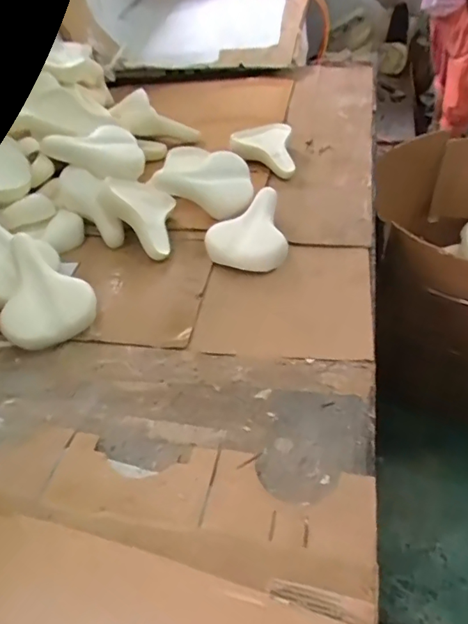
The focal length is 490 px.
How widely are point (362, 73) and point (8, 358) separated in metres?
1.674

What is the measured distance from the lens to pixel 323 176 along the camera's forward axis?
4.970 ft

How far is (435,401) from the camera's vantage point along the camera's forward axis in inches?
64.74

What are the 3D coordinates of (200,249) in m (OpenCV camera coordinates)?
(-0.084, -0.159, 1.222)

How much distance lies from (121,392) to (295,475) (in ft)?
1.159

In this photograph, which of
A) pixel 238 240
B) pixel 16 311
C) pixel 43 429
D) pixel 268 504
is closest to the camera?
pixel 268 504

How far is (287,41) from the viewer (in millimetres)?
2197

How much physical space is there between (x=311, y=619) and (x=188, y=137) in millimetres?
1491

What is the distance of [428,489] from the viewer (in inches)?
60.85

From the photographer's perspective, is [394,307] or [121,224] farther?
[394,307]

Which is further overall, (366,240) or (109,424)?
(366,240)

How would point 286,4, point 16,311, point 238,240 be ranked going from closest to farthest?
point 16,311 → point 238,240 → point 286,4

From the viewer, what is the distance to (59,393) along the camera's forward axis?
0.907m

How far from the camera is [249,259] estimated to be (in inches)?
44.93

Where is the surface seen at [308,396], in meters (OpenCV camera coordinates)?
(0.133, 0.151, 0.866)

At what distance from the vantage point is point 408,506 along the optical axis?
4.974 ft

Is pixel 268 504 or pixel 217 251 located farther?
pixel 217 251

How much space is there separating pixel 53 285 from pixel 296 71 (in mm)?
1557

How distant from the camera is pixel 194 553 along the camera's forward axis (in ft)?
2.105

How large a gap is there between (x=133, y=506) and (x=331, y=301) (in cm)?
61.7

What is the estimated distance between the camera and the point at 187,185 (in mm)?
1314

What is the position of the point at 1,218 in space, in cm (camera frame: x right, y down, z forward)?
(-59.7, -23.9, 124.8)

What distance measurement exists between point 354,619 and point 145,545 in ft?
0.909
